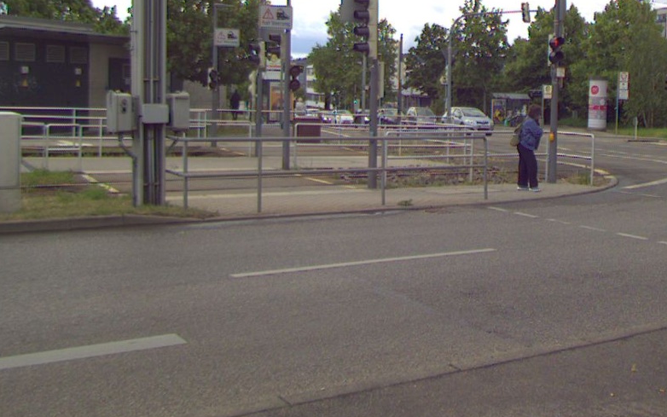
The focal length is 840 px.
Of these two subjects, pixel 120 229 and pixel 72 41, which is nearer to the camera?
pixel 120 229

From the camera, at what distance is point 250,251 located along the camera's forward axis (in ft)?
27.6

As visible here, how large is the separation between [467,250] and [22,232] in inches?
191

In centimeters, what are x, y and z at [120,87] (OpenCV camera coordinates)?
(-276, -153, 1120)

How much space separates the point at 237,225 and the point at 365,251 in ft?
6.80

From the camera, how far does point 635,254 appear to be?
27.2 ft

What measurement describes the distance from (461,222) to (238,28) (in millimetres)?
22055

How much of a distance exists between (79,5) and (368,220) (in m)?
55.1

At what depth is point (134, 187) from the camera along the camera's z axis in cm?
1147

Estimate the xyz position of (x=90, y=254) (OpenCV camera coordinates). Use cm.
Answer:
(-228, 40, 832)

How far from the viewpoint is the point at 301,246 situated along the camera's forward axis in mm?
8640

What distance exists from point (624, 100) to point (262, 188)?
52195 millimetres

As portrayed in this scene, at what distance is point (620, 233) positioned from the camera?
31.7 ft

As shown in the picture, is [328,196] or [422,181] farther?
[422,181]

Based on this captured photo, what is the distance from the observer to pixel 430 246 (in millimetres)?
8716

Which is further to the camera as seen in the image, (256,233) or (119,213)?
(119,213)

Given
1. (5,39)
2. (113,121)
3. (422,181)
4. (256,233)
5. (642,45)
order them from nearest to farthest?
(256,233) < (113,121) < (422,181) < (5,39) < (642,45)

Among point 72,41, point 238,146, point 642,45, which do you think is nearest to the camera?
point 238,146

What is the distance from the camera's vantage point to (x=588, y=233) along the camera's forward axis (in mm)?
9651

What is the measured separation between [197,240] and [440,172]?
384 inches

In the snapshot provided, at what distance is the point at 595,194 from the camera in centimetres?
1377

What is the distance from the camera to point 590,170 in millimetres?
19100

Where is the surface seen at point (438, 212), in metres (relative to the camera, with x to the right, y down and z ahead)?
(1.43, 0.06, 11.28)
